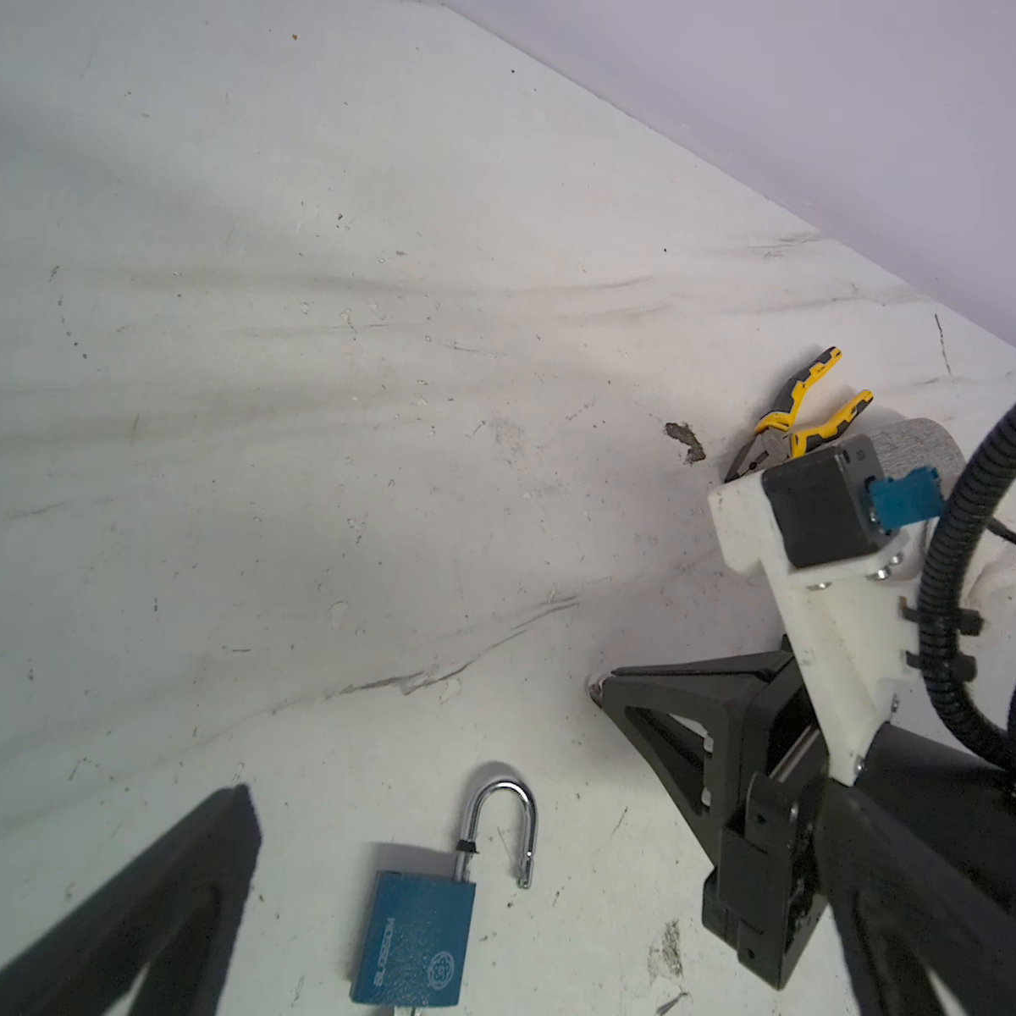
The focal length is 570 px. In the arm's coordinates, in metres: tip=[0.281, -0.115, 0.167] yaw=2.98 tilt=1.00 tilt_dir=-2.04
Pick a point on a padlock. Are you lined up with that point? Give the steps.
Padlock: at (419, 936)
Where the gripper would land, going straight down: (368, 820)
Error right in the picture ≈ 0.019 m
Error up in the picture ≈ -0.033 m
Picture right, in the arm's axes = (cos(yaw), sin(yaw)) = (cos(2.98), sin(2.98)) = (-0.987, 0.161)
Picture up, in the arm's axes = (-sin(yaw), cos(yaw)) = (-0.161, -0.987)
Move = error right × picture right + error up × picture up = 0.019 × (-0.987, 0.161) + (-0.033) × (-0.161, -0.987) = (-0.013, 0.036) m
Target = tip + move = (0.281, -0.115) + (-0.013, 0.036) = (0.268, -0.079) m
Distance to move = √((-0.013)² + 0.036²) = 0.038 m
Lined up (within 0.02 m)? 0.038 ≥ 0.02, so no
